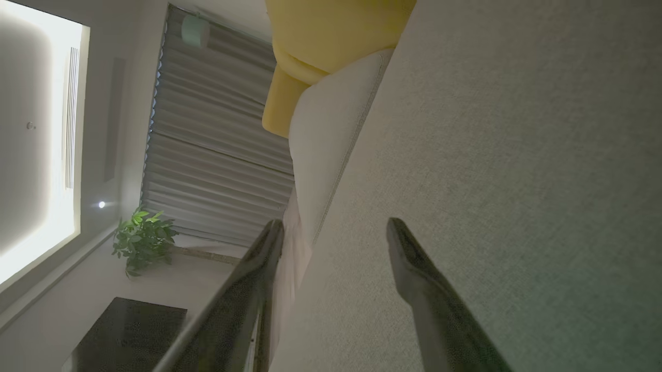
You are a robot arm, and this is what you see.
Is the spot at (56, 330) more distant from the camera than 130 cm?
Yes

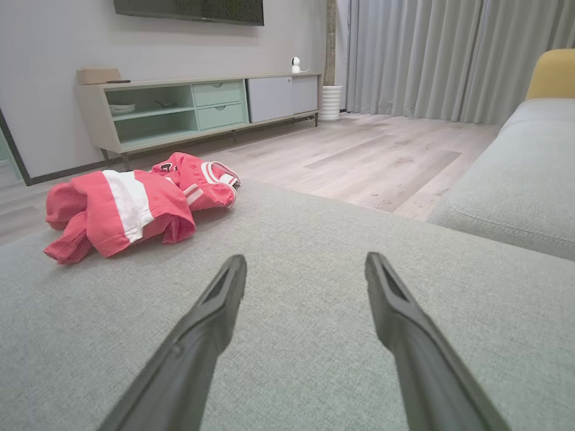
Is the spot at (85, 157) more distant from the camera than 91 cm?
Yes

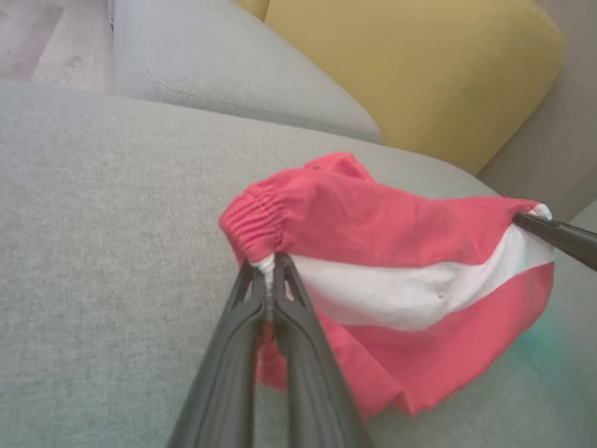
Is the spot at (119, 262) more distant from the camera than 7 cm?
Yes

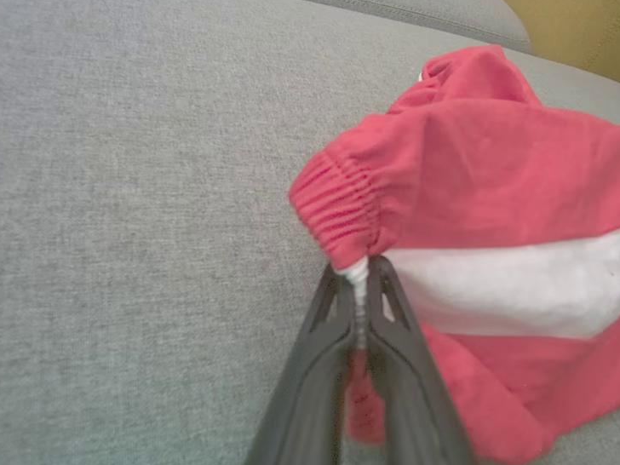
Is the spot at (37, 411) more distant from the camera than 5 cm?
Yes

